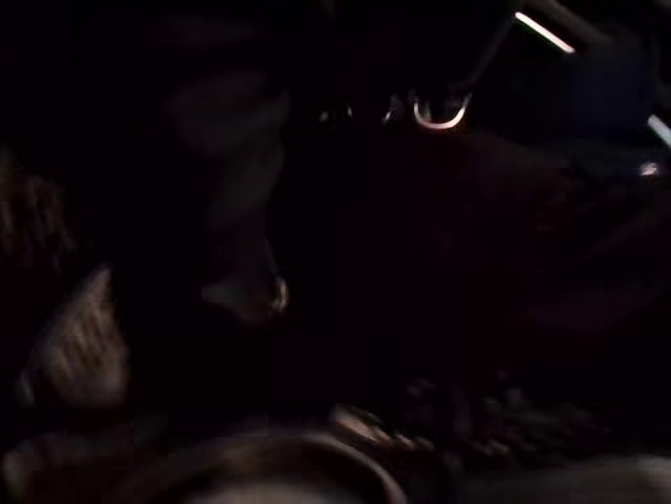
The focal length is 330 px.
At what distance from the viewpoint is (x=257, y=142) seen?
0.233 ft

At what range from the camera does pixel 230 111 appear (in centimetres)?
6.5

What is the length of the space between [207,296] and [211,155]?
48 millimetres

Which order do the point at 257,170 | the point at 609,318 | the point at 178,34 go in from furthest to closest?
the point at 609,318, the point at 257,170, the point at 178,34

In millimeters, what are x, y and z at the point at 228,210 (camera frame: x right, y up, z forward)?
(-22, 14, 79)

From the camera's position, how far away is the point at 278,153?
7.9cm

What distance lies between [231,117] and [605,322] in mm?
195

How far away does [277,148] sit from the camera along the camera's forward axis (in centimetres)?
7.7

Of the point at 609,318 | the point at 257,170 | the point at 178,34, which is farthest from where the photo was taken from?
the point at 609,318

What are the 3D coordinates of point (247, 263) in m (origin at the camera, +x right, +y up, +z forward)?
(-0.021, 0.001, 0.095)

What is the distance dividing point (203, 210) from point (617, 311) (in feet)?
0.627

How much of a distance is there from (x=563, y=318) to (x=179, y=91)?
0.622ft

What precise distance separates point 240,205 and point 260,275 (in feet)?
0.093

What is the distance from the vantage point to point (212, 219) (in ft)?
0.263

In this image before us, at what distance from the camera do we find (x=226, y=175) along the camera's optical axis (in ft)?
0.236

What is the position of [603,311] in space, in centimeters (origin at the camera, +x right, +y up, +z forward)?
(13.6, -2.1, 15.9)

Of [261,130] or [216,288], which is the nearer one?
[261,130]

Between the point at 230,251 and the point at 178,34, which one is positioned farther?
the point at 230,251

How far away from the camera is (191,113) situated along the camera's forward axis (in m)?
0.062

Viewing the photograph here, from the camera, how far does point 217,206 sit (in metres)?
0.077

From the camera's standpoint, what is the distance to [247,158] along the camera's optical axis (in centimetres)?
7.2

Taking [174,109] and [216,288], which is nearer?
[174,109]
